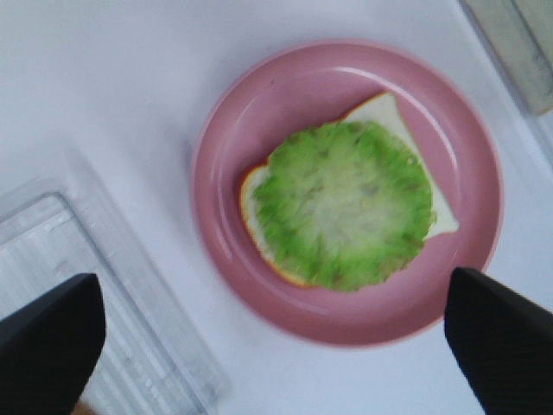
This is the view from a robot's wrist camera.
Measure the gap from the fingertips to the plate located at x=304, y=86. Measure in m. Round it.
The fingertips are 0.20 metres from the plate.
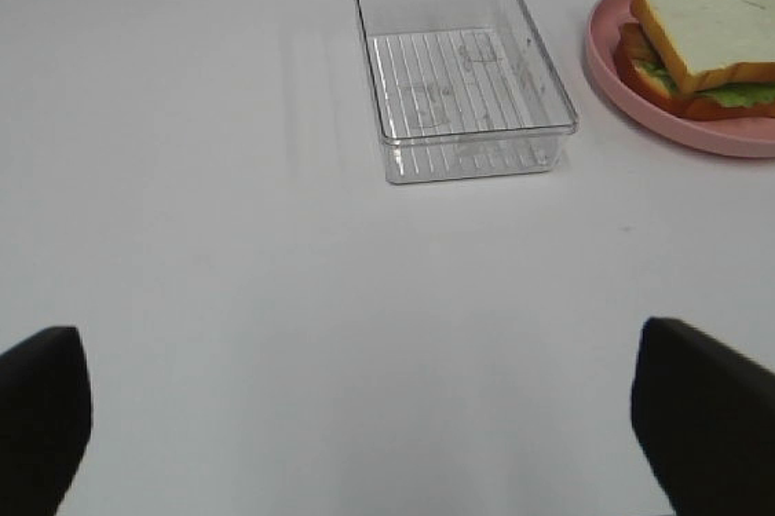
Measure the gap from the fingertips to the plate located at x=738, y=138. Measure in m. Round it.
The fingertips are 0.45 metres from the plate.
